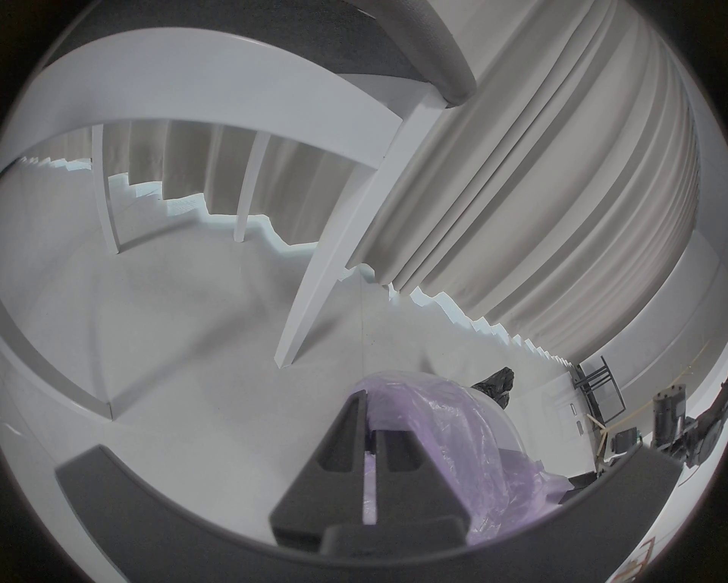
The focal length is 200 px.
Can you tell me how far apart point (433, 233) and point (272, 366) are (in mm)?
513

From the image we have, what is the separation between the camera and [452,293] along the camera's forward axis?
2.674 ft

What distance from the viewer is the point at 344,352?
0.43 m

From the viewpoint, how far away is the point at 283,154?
0.46m

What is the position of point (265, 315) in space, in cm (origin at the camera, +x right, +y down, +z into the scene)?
(-21.2, 4.9, 39.1)

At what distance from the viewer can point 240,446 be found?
0.22m

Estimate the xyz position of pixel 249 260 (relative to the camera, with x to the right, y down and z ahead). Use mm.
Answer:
(-302, -86, 464)

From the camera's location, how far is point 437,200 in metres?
0.46

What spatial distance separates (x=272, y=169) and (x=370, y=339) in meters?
0.56

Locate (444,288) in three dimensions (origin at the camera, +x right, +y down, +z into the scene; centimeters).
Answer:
(31.5, -1.8, 73.9)

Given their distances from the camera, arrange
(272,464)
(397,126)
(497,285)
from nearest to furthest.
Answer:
(397,126) → (272,464) → (497,285)

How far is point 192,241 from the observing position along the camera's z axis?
39.7 cm

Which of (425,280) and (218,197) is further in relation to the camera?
(425,280)

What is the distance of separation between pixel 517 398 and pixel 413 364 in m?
0.60

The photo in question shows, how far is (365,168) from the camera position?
127mm

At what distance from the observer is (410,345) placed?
1.832 feet

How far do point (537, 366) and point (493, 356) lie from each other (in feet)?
2.17

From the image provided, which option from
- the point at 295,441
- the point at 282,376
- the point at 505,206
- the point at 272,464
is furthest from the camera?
the point at 505,206

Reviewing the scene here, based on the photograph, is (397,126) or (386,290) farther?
(386,290)

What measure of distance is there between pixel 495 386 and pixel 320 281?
18.08 inches

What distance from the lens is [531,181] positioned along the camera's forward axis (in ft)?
1.41

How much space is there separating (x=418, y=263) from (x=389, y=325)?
0.21 metres

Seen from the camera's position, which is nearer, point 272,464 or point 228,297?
point 272,464
